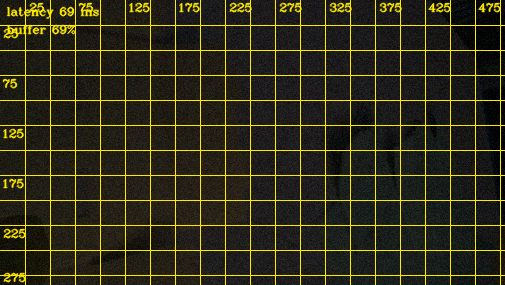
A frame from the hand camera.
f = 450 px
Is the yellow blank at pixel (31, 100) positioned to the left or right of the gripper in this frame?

left

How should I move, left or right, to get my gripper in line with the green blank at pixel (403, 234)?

right

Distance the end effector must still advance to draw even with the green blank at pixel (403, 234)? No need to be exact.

24 cm

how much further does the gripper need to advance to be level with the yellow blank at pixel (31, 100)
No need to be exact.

9 cm

